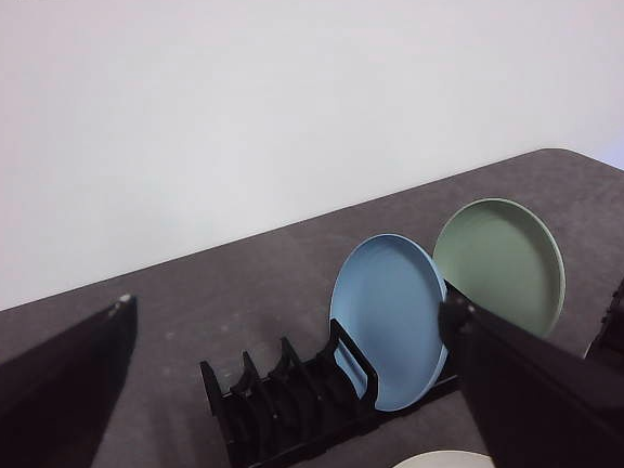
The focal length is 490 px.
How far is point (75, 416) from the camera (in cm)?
9.7
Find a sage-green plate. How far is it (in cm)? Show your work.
Location: (503, 260)
Edges: (445, 225), (565, 290)
Size in pixels = sqrt((565 - 445)**2 + (290 - 225)**2) = 136 px
Physical size ~ 17.7 cm
Distance = focal length * physical size / size in pixels = 490 * 17.7 / 136 = 63.8 cm
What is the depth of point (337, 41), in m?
0.849
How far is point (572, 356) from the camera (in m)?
0.093
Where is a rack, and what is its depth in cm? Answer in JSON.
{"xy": [282, 410], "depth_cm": 57.6}
